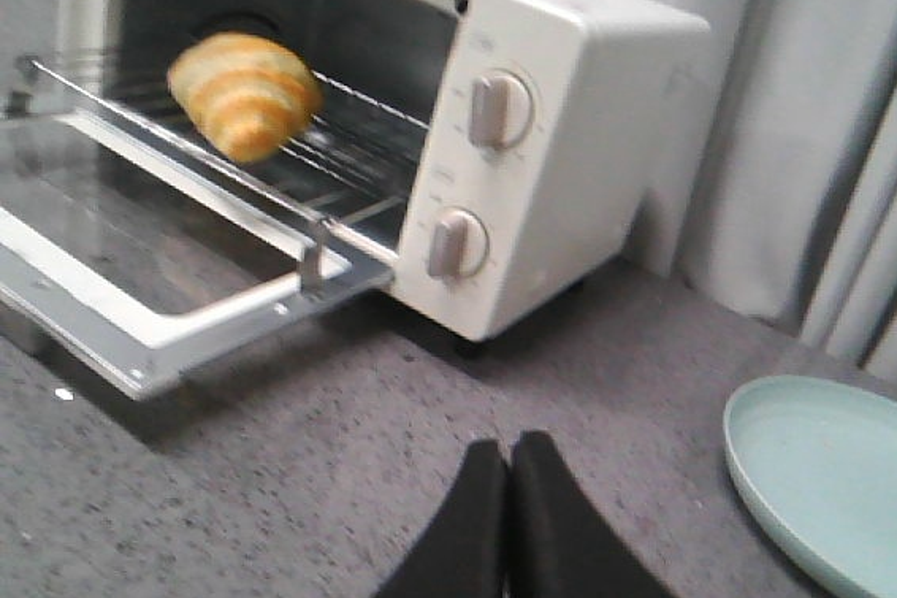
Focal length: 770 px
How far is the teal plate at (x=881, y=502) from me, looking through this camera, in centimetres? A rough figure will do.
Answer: 44 cm
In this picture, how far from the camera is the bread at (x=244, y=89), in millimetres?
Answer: 433 mm
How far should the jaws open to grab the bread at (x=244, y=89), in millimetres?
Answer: 72 mm
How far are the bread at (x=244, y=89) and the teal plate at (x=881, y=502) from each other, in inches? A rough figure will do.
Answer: 17 in
